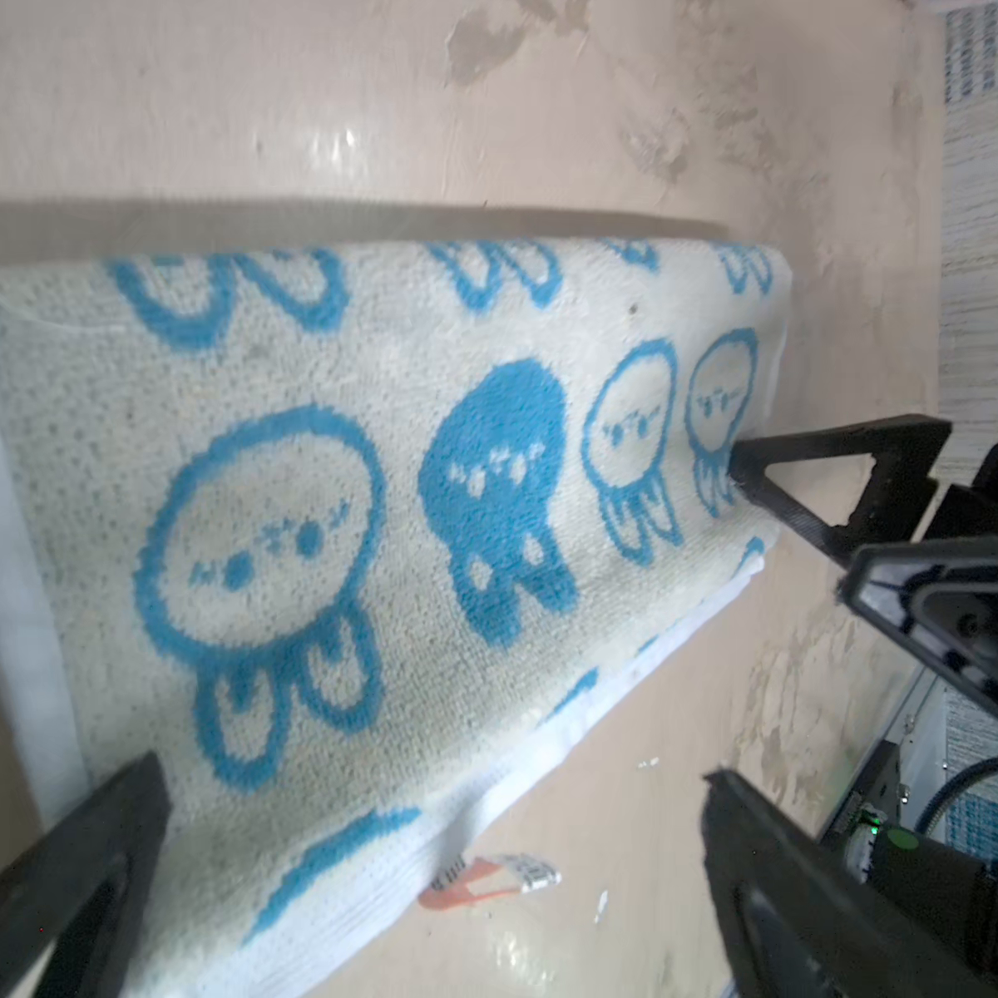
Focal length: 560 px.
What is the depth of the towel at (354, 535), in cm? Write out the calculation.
True size ≈ 13.9 cm
Opposite edges: (338, 246), (376, 932)
Size in pixels = √((376 − 338)² + (932 − 246)²) = 687 px
Depth = focal length × true size / size in pixels = 560 × 13.9 / 687 = 11.3 cm
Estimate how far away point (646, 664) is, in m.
0.184
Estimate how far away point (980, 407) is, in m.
0.512
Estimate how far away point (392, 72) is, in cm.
12.9
